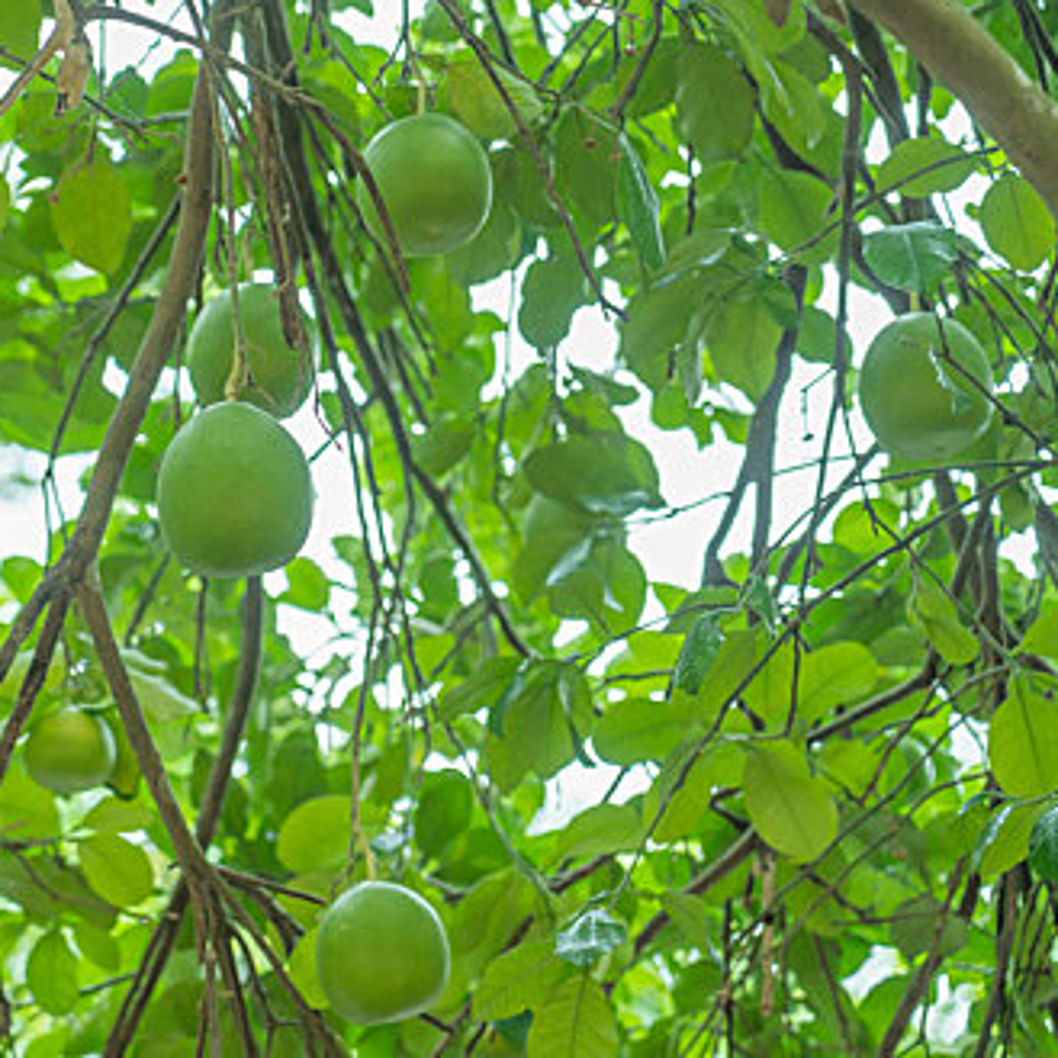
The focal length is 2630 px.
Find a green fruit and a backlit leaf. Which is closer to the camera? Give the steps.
Green fruit: at (233, 493), depth ≈ 188.6 cm
Backlit leaf: at (789, 802), depth ≈ 230.8 cm
Compare the depths: 188.6 < 230.8
Closer to the camera: green fruit
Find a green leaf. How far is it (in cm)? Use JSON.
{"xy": [641, 207], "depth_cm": 219.6}
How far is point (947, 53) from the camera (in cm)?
159.9
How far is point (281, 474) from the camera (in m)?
1.898
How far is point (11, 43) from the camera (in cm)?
218.6
